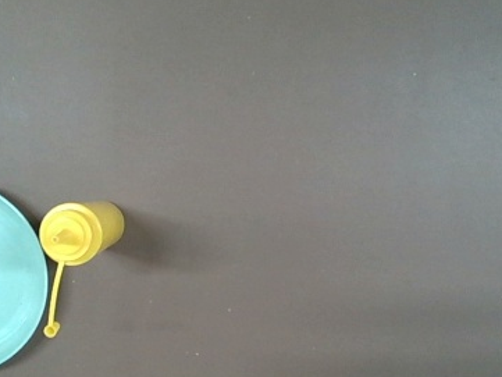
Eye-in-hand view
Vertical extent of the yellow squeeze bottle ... 15.4cm
